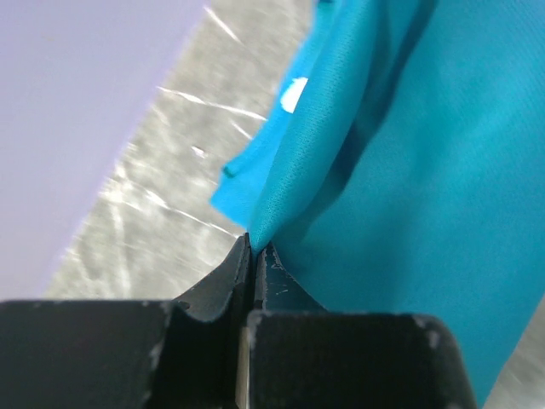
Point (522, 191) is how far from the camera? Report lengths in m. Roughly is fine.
0.14
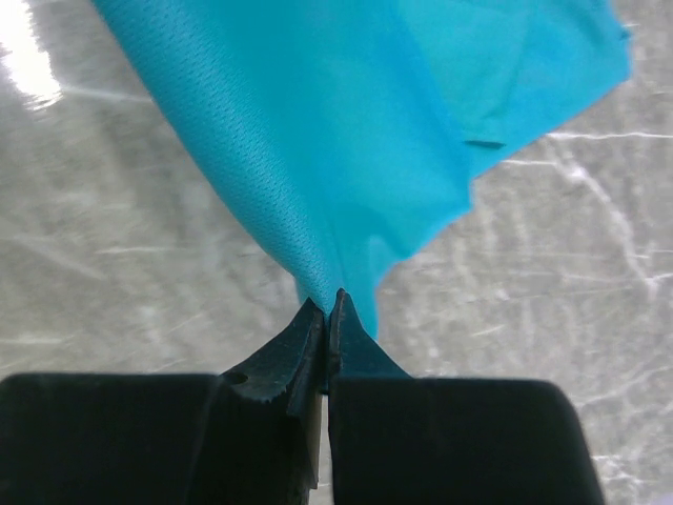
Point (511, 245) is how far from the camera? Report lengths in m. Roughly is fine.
0.29
